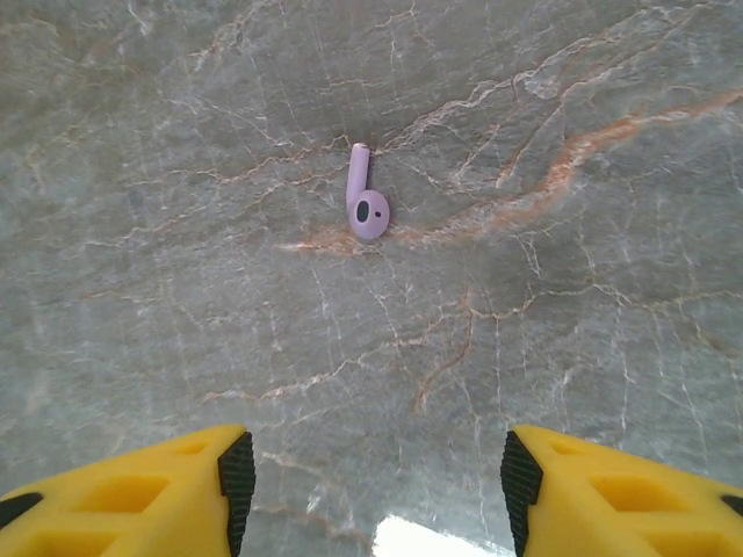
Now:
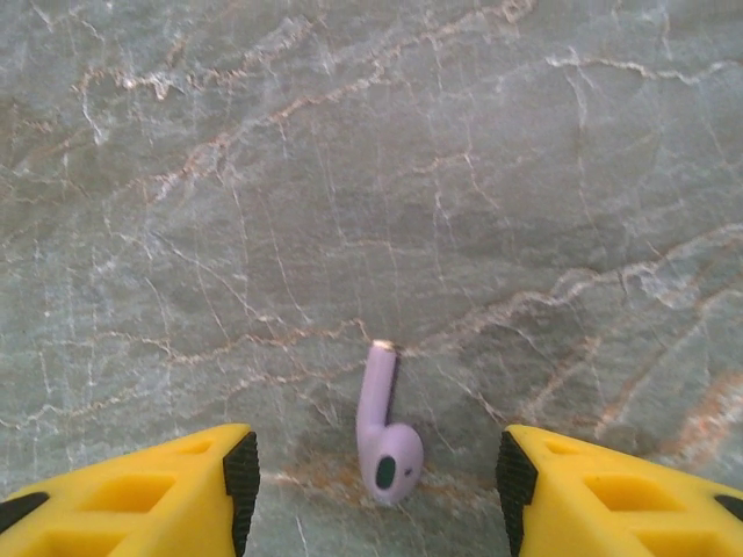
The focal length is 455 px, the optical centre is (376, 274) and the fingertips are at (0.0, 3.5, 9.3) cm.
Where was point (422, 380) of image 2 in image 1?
[388, 168]
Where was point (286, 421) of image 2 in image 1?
[300, 209]
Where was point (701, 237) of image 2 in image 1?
[563, 49]
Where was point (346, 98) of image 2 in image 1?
out of view
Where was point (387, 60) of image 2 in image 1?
out of view
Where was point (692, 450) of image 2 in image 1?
[553, 186]
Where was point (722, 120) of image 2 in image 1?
out of view
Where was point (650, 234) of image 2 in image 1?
[531, 51]
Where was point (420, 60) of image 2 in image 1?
out of view
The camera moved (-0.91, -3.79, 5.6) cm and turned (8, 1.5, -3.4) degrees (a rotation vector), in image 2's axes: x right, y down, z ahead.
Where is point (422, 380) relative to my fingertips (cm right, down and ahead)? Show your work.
Same point in image 1: (388, 168)
Lens distortion: small
With the camera's turn undone = (388, 168) rotated by (-8, -1.5, 3.4) degrees = (380, 234)
Shift in y = 234 - 380 = -146 px
Pixels from centre = 234 - 274 = -40 px
Depth = (focal length × move down - pixels from centre × move ahead) / shift = (455 × (-3.79) - (-40) × 5.6) / (-146) = (-1724.45 - (-224)) / (-146) = -1500.45 / (-146) = 10.3 cm
Right of the camera = (x - centre x) × depth / focal length = (422 - 376) × 10.3 / 455 = 1.0 cm
Down from the camera = (y - centre y) × depth / focal length = (380 - 274) × 10.3 / 455 = 2.4 cm
Offset = (right, down, depth) - fingertips = (1.0, 2.4, 10.3) - (0.0, 3.5, 9.3) = (1.0, -1.1, 1.0) cm
Between the fingers? maybe
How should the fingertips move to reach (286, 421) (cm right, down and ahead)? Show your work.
Same point in image 1: (300, 209)
Lens distortion: small
With the camera's turn undone = (300, 209) rotated by (-8, -1.5, 3.4) degrees = (291, 268)
Shift in y = 268 - 421 = -153 px
Pixels from centre = 268 - 274 = -6 px
Depth = (focal length × move down - pixels from centre × move ahead) / shift = (455 × (-3.79) - (-6) × 5.6) / (-153) = (-1724.45 - (-33.6)) / (-153) = -1690.85 / (-153) = 11.1 cm
Right of the camera = (x - centre x) × depth / focal length = (286 - 376) × 11.1 / 455 = -2.2 cm
Down from the camera = (y - centre y) × depth / focal length = (421 - 274) × 11.1 / 455 = 3.6 cm
Offset = (right, down, depth) - fingertips = (-2.2, 3.6, 11.1) - (0.0, 3.5, 9.3) = (-2.2, 0.1, 1.8) cm
Between the fingers? maybe
